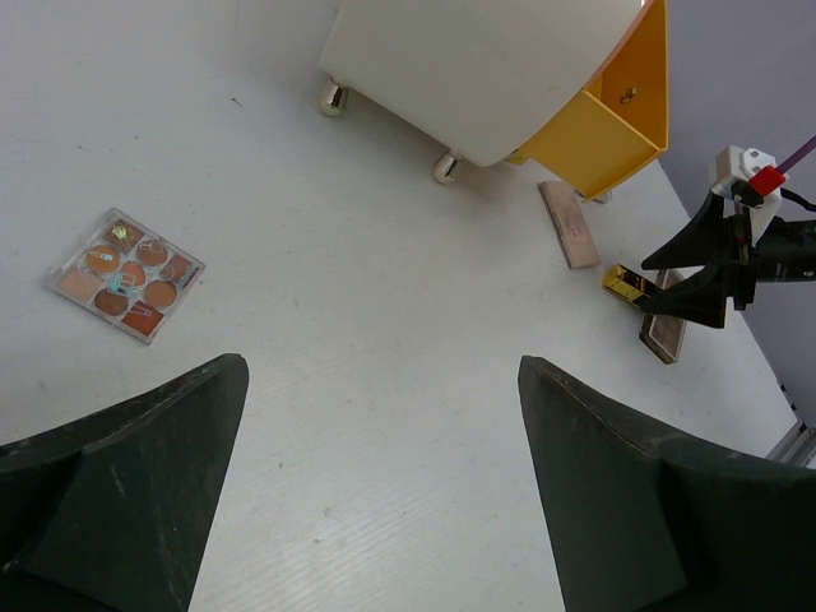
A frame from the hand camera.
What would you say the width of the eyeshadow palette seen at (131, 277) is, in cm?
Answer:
About 6.9 cm, judging by the image.
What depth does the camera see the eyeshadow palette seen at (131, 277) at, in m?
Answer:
0.325 m from the camera.
